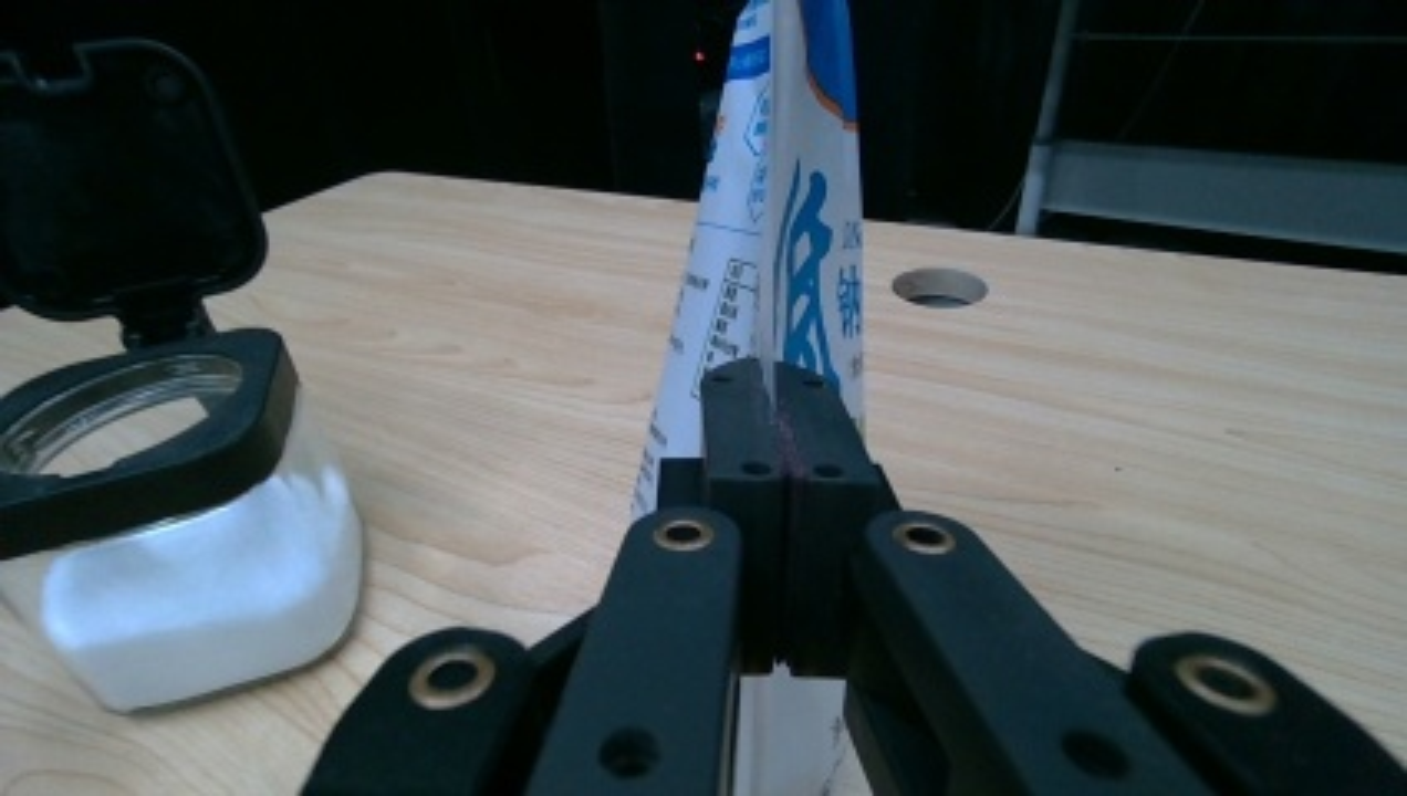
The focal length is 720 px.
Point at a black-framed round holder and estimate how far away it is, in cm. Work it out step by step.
Pixel: (184, 548)
Endpoints: (180, 58), (180, 698)
Span in the image = 698 - 58 = 640 px
Actual span ~ 17.8 cm
Distance from the camera = focal length * actual span / span in the image = 720 * 17.8 / 640 = 20.0 cm
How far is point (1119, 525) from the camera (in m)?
0.23
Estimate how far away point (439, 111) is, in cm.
145.1
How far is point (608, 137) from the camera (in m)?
1.52
